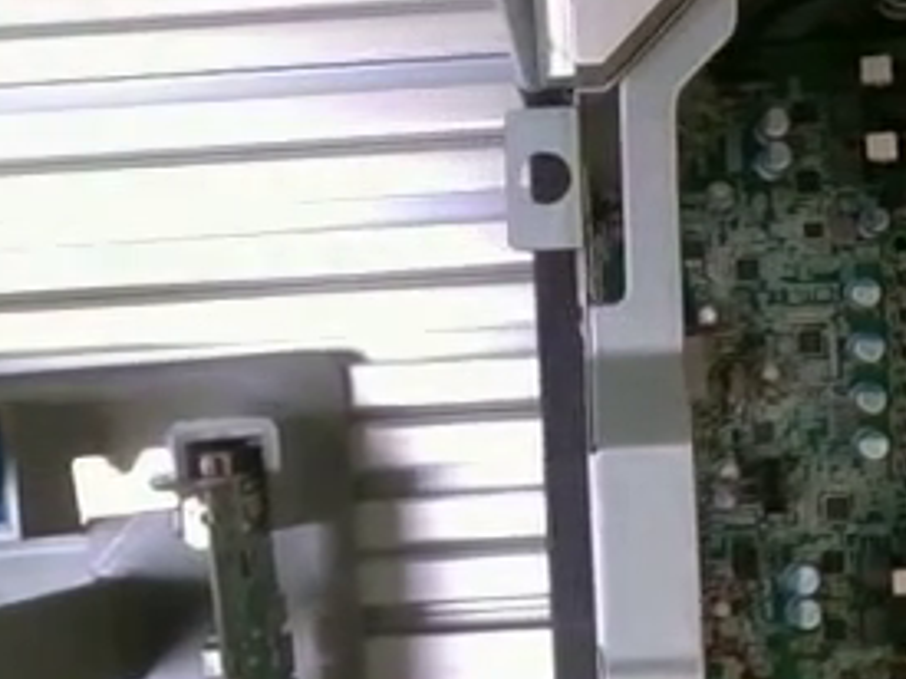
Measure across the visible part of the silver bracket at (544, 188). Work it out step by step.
Real size ≈ 2.4 cm
Edge pixels: (541, 110), (547, 248)
Size in the image = √((547 − 541)² + (248 − 110)²) = 138 px
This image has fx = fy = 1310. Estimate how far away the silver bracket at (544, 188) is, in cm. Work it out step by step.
Distance from the camera = focal length × real size / size in the image = 1310 × 2.4 / 138 = 22.8 cm
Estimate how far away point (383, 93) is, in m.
0.38
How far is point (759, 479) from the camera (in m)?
0.35
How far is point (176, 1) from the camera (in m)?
0.38
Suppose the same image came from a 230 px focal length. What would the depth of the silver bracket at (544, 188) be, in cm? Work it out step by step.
Distance from the camera = focal length × real size / size in the image = 230 × 2.4 / 138 = 4.0 cm
